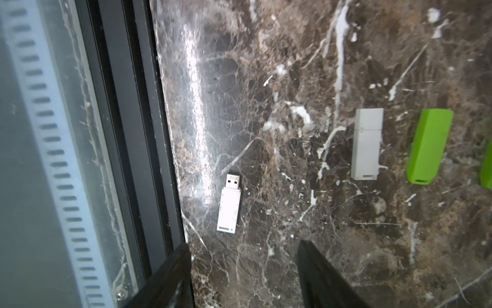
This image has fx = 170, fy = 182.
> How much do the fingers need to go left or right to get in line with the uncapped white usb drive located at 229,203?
left: 0.6 inches
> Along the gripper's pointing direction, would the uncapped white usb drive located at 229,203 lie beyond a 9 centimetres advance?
no
